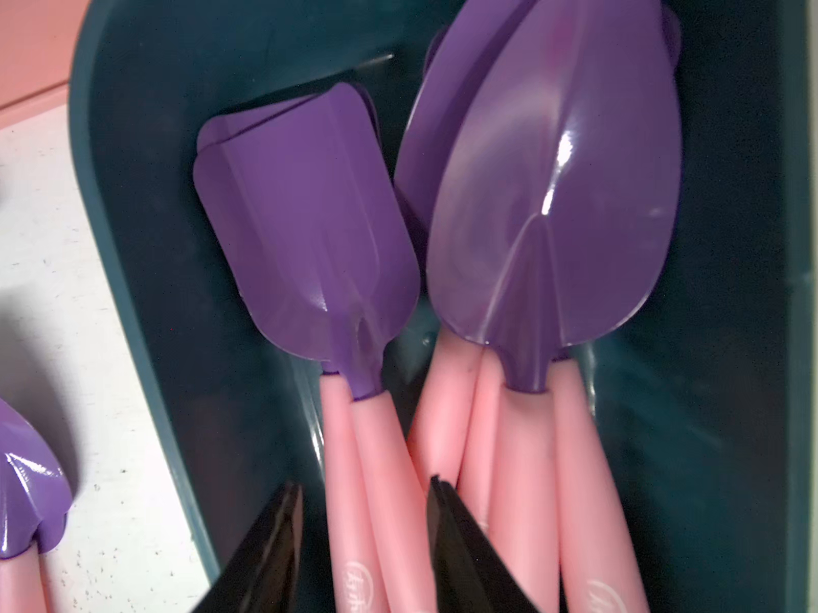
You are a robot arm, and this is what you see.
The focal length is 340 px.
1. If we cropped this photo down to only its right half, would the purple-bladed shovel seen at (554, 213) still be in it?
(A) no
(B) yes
(B)
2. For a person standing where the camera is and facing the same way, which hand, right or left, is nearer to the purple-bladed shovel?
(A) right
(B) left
(A)
